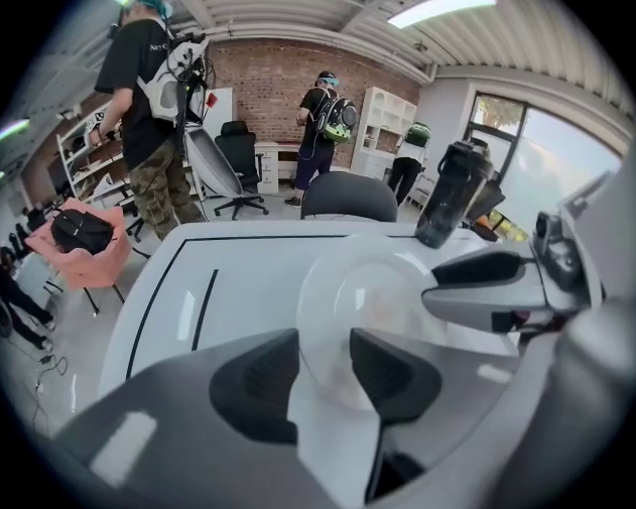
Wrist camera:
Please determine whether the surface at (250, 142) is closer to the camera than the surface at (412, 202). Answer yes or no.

yes

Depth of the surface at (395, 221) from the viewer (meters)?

0.65

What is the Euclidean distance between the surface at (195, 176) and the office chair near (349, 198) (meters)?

2.24

